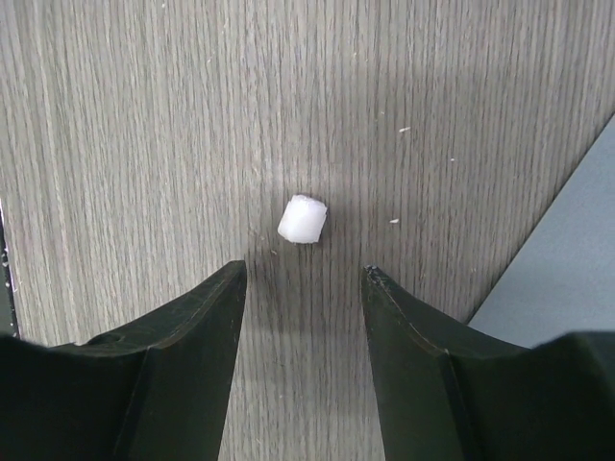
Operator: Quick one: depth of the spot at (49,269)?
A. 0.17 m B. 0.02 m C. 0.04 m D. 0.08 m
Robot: A
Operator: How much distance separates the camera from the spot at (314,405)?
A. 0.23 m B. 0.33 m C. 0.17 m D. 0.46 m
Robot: C
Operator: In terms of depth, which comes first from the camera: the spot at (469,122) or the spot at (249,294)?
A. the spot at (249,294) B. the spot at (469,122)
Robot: B
